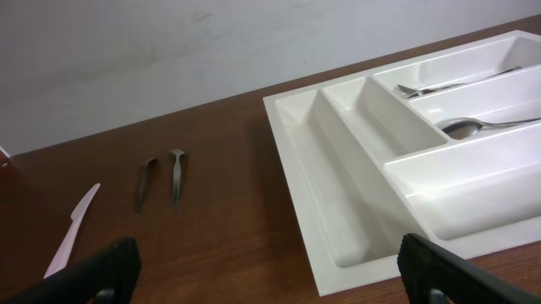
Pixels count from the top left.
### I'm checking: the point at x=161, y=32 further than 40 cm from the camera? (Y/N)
Y.

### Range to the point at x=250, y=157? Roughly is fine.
42 cm.

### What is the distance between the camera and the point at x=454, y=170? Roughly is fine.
29 cm.

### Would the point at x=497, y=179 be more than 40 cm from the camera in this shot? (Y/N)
N.

